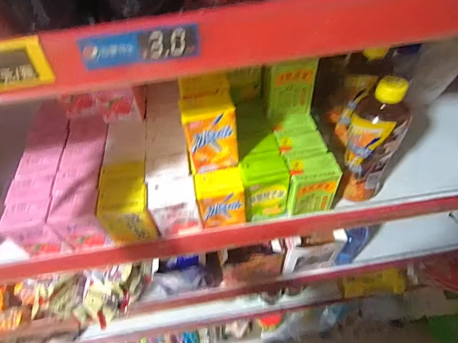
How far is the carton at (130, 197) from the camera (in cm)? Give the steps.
Endpoints: (128, 161), (128, 243)
Real size ≈ 12.3 cm
Size in pixels = 243 − 161 = 82 px
Focal length ≈ 310 px
Depth = focal length × real size / size in pixels = 310 × 12.3 / 82 = 46.5 cm
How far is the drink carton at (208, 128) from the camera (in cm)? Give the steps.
Endpoints: (204, 96), (218, 170)
Real size ≈ 10.1 cm
Size in pixels = √((218 − 204)² + (170 − 96)²) = 75 px
Depth = focal length × real size / size in pixels = 310 × 10.1 / 75 = 41.7 cm
